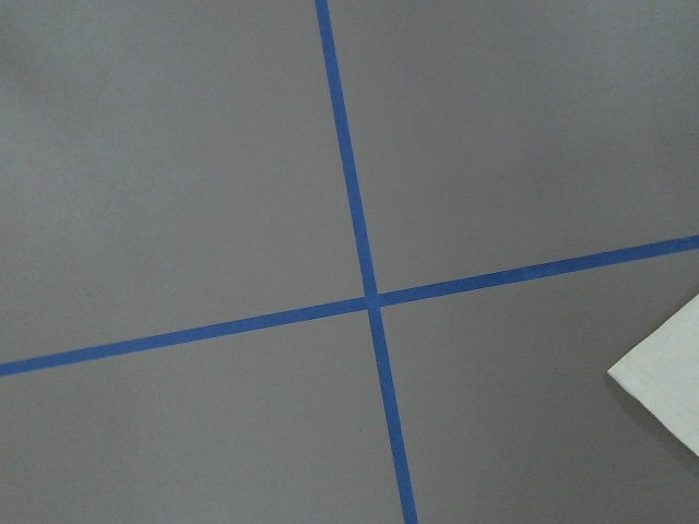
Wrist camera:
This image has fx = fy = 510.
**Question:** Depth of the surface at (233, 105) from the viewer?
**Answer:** approx. 0.410 meters

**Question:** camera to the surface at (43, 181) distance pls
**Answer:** approx. 0.418 meters

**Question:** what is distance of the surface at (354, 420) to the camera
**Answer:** approx. 0.378 meters

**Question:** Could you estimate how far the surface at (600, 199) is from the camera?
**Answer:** approx. 0.377 meters

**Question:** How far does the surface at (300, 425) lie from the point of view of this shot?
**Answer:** approx. 0.381 meters

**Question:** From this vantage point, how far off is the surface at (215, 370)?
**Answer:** approx. 0.391 meters

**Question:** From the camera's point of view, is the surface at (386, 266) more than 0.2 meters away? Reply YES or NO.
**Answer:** YES

